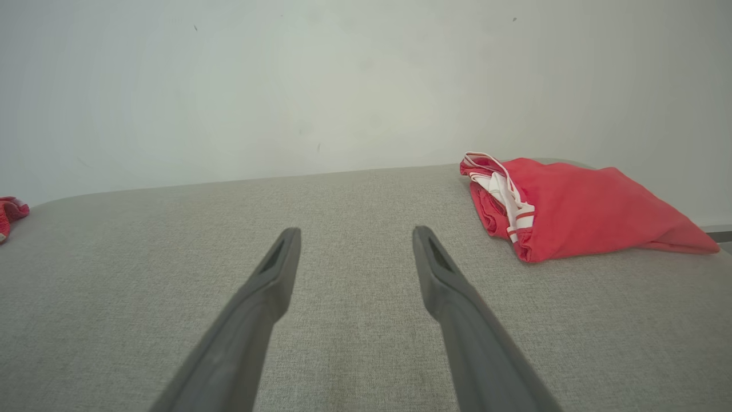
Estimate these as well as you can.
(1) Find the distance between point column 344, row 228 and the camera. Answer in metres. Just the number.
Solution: 0.307
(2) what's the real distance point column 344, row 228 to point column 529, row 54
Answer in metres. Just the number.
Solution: 0.495
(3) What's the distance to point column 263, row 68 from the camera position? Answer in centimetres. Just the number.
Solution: 53.6
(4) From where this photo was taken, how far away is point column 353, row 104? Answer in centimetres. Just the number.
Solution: 56.3
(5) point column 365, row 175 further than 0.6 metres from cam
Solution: no
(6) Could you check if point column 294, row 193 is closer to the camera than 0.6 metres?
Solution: yes
